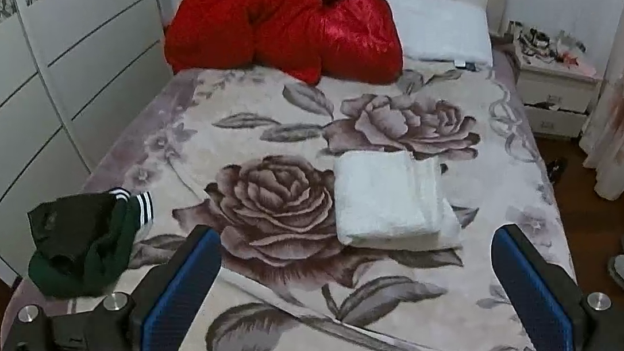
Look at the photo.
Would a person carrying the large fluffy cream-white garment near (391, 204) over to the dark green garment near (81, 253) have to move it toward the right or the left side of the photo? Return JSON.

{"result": "left"}

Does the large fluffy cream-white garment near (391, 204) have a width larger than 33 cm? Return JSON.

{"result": false}

